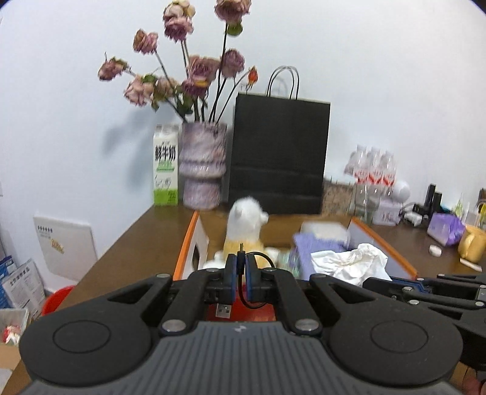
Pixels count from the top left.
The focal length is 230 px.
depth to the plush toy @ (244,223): 33.3 centimetres
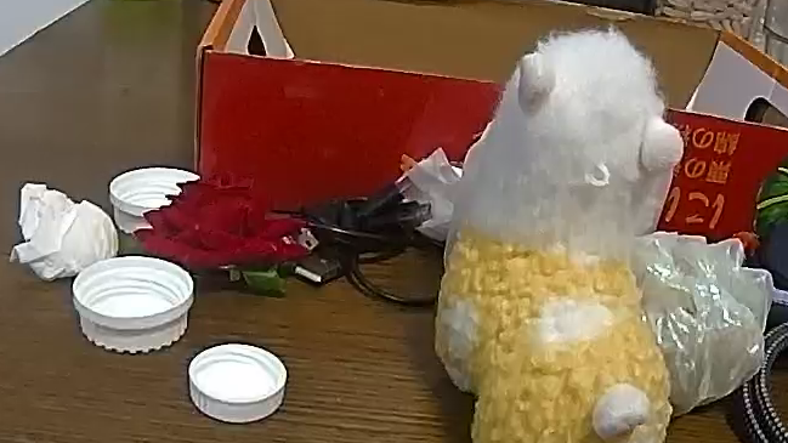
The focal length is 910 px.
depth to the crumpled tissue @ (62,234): 32.9 centimetres
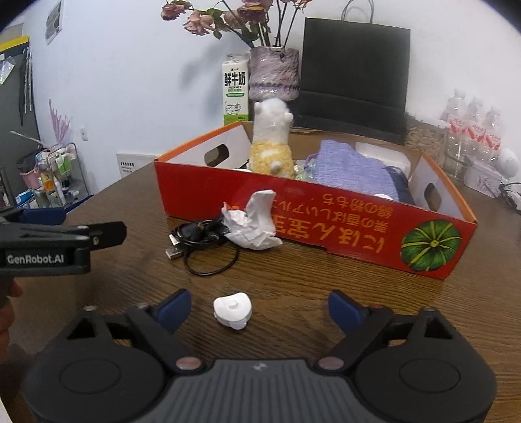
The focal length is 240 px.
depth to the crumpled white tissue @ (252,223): 20.3 centimetres
